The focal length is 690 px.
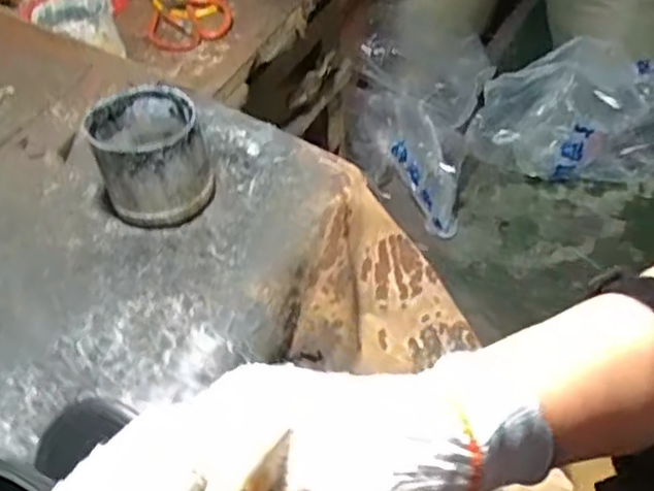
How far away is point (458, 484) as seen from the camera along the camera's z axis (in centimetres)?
24.0

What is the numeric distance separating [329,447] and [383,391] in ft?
0.141

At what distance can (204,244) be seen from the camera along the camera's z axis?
0.586 metres

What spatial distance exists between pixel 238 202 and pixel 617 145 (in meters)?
0.956

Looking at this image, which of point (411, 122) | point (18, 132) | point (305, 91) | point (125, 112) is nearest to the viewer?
point (125, 112)

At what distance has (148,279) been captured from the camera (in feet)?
1.849

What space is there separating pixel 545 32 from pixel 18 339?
163.1cm

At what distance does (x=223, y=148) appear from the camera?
674 millimetres

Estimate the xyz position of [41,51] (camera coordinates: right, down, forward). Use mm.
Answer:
(-322, -220, 780)

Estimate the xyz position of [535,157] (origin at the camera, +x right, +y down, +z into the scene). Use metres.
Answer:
(0.415, -0.175, 1.373)

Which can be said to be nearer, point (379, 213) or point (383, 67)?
point (379, 213)

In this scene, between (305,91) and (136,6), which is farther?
(305,91)

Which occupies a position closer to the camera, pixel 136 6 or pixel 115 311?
pixel 115 311

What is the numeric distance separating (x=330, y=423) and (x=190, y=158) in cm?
37.3

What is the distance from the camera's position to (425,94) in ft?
4.742

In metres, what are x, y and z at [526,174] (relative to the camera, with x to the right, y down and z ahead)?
(0.400, -0.142, 1.386)

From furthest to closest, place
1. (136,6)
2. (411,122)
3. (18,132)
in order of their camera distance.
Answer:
(411,122) > (136,6) > (18,132)

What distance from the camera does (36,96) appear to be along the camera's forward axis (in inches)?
30.44

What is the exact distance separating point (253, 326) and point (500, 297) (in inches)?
30.59

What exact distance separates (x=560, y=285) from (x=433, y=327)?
0.672 meters

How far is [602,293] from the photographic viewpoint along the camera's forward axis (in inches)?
12.67

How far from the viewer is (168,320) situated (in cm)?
52.8

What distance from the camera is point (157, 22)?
937mm
